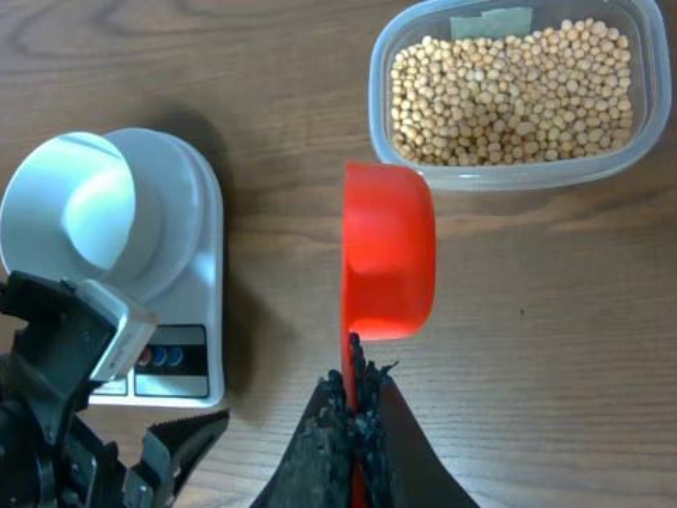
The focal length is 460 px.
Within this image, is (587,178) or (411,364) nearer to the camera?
(587,178)

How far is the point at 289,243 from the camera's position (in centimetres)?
35.7

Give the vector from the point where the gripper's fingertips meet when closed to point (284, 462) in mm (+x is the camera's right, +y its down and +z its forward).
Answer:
(-9, -3, -26)

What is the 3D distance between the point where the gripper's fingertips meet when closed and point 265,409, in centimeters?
26.8

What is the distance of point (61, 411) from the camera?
0.24 metres

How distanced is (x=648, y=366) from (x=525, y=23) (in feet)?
0.73

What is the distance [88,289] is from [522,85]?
27.4 cm

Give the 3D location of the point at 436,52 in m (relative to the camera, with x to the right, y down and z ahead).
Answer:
(0.062, -0.128, 0.290)

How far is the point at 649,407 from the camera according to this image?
275mm

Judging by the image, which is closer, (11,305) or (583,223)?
(11,305)

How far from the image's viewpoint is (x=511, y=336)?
30.3 centimetres

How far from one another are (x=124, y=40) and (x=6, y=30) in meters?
0.16

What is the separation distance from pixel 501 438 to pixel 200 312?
228mm

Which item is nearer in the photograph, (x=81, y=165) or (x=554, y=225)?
(x=554, y=225)

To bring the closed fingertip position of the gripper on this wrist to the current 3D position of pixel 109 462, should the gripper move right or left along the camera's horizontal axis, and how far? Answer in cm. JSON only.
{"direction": "left", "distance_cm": 11.7}

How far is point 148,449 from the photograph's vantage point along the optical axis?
247 mm

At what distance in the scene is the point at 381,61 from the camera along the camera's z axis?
0.917ft

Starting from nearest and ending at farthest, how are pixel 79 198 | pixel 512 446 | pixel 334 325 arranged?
pixel 512 446
pixel 334 325
pixel 79 198

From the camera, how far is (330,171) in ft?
1.17

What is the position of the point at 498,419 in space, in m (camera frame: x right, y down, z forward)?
(0.105, 0.108, 0.298)

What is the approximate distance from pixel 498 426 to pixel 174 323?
24.4 centimetres

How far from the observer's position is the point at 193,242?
0.34 metres

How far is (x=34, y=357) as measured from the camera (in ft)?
0.80

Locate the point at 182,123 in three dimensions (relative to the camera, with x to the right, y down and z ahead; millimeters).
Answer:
(-137, -115, 402)

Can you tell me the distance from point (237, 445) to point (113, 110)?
0.32m

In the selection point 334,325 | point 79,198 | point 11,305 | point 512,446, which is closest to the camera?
point 11,305

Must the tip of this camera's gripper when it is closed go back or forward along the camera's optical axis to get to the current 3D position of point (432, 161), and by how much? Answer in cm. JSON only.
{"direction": "forward", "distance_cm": 18.1}
